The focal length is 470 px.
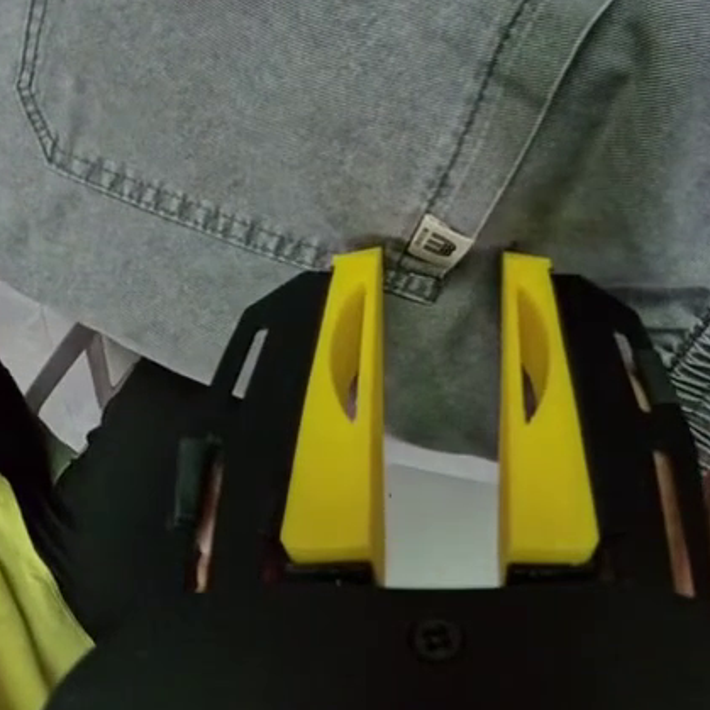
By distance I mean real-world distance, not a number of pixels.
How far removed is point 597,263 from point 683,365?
5.1 cm

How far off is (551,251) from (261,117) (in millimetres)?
101

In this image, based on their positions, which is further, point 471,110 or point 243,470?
point 471,110

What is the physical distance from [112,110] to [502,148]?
0.461ft

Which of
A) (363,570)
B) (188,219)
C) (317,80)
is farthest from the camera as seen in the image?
(188,219)

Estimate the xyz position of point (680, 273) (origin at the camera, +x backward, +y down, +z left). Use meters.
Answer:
(-0.115, -0.022, -0.096)

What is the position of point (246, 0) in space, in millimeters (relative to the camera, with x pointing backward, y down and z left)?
(-117, -105, 38)

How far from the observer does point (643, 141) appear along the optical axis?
0.098m

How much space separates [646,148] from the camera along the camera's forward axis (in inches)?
3.88

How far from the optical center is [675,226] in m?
0.106

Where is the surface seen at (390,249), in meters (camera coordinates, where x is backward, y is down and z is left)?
(-0.147, -0.033, -0.011)

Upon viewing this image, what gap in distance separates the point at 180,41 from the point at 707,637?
192 millimetres

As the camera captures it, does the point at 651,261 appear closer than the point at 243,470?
No

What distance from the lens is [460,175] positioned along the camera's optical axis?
0.407 feet

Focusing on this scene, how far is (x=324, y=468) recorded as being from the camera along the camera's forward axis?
7.6cm

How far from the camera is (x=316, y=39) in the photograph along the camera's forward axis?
0.390ft

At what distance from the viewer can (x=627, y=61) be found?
0.089 metres

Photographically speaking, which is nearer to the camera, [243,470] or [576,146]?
[243,470]

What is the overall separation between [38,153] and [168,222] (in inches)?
2.76

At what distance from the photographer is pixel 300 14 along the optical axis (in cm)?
11.5

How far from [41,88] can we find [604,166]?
8.10 inches

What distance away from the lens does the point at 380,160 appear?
133mm

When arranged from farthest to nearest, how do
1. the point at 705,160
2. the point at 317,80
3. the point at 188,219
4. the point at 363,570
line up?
1. the point at 188,219
2. the point at 317,80
3. the point at 705,160
4. the point at 363,570
